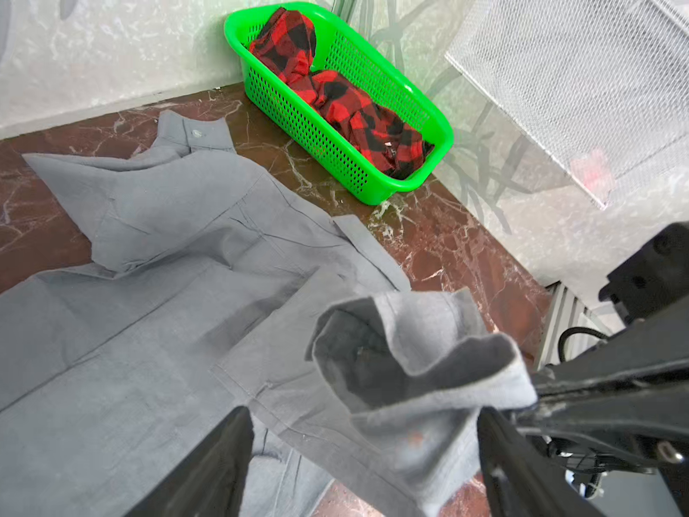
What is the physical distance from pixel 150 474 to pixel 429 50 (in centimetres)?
72.3

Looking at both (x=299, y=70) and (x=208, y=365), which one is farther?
(x=299, y=70)

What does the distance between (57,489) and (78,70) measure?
437mm

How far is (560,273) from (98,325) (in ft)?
2.587

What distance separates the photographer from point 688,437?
0.075 meters

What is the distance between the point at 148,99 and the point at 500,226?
0.692m

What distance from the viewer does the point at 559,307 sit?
1.886 ft

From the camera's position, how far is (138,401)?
0.956 ft

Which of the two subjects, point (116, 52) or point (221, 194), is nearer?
point (221, 194)

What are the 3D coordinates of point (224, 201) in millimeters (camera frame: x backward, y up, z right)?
(-367, 65, -145)

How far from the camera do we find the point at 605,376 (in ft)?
0.284

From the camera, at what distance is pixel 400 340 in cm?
9.7

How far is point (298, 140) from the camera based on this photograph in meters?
0.502

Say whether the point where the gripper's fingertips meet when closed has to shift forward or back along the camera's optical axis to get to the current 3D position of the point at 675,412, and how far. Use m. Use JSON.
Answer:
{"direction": "back", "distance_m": 0.018}

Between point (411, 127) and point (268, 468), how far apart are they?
0.540 metres

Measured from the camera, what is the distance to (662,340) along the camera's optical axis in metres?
0.085

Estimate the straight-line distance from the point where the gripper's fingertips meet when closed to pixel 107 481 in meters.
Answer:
0.294

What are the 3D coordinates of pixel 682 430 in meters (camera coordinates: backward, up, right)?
(-0.075, -0.045, 0.096)

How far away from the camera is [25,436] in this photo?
259mm

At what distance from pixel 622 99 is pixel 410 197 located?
340 millimetres

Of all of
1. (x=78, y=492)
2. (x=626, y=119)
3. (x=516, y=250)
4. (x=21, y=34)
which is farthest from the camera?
(x=516, y=250)

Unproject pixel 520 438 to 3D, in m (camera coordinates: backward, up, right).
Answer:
(-0.072, -0.044, 0.046)

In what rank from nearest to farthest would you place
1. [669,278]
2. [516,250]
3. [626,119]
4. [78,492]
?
[669,278] < [78,492] < [626,119] < [516,250]

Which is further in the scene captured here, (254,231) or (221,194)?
(254,231)

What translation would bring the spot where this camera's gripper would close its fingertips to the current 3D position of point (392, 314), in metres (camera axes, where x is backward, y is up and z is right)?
(-0.003, 0.033, 0.010)

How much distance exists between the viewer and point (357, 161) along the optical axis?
417mm

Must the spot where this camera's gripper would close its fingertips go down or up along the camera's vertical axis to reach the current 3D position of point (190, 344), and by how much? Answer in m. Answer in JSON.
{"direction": "down", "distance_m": 0.036}
